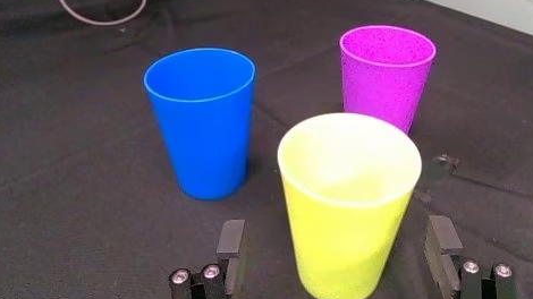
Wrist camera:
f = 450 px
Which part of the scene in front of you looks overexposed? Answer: The inside of the nearest cup
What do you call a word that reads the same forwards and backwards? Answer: A palindrome
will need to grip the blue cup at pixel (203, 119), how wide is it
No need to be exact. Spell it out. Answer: five centimetres
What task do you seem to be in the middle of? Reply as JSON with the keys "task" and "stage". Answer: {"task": "picking up or moving a cup", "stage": "open gripper approaching the nearest cup"}
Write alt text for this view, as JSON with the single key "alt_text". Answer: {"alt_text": "Three brightly coloured plastic cups standing on a black cloth, with gripper fingers at the bottom edge."}
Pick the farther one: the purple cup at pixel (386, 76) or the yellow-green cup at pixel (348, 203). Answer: the purple cup
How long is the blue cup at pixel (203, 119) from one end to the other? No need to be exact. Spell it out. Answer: ten centimetres
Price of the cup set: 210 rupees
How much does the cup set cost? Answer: The cup set costs 210 rupees.
